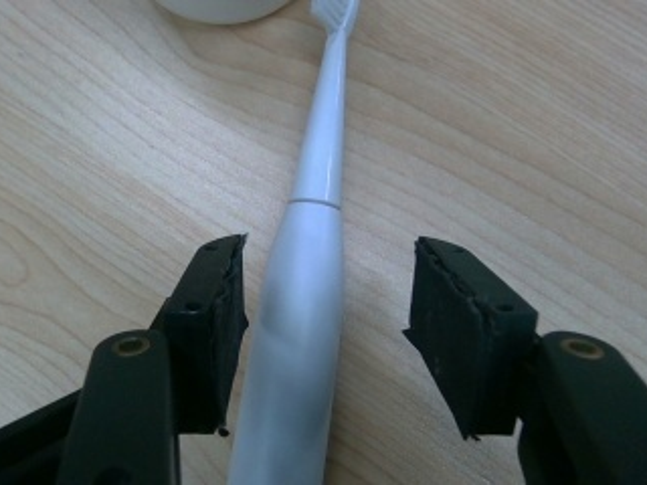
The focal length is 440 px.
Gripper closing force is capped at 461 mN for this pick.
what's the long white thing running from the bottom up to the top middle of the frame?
It's an electric toothbrush.
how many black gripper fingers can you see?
Two fingers
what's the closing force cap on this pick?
The closing force cap is 461 mN.
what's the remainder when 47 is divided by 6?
The remainder is 5.
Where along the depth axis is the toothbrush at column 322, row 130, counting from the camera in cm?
approximately 13.7 cm
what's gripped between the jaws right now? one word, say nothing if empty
Nothing
